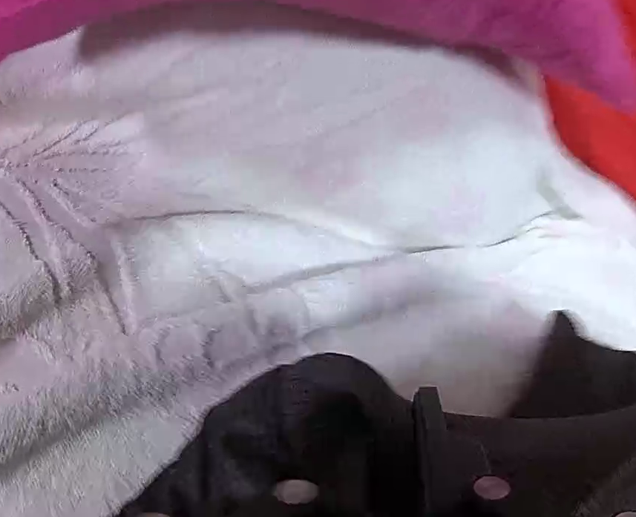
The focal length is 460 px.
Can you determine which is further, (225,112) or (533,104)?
(533,104)

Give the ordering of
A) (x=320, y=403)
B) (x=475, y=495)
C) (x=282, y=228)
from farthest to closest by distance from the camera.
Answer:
(x=282, y=228) > (x=320, y=403) > (x=475, y=495)

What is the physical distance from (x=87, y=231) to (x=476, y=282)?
194 millimetres

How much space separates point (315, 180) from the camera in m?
0.225

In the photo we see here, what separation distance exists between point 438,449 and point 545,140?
0.280m

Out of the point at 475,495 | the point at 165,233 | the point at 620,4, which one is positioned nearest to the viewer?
the point at 475,495

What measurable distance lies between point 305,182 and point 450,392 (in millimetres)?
121

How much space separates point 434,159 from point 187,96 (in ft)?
0.448

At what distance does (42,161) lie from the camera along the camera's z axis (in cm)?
17.0

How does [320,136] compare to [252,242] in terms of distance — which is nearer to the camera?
[252,242]

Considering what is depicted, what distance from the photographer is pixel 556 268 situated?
0.281 meters

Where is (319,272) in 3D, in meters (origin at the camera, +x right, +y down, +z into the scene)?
(0.001, 0.006, 0.196)

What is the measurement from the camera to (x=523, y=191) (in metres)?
0.283

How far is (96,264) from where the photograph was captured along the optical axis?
5.93 inches

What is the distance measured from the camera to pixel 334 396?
0.111 metres

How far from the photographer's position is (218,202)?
19.6 cm

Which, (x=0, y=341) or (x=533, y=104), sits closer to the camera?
(x=0, y=341)

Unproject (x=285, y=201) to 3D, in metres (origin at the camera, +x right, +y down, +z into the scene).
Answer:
(-0.016, -0.027, 0.215)

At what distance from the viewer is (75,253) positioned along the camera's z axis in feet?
0.490

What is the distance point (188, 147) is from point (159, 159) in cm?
1.6

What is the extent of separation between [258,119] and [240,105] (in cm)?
1.2

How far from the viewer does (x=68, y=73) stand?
183 mm

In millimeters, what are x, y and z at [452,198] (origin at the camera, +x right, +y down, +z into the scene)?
(76, -35, 253)
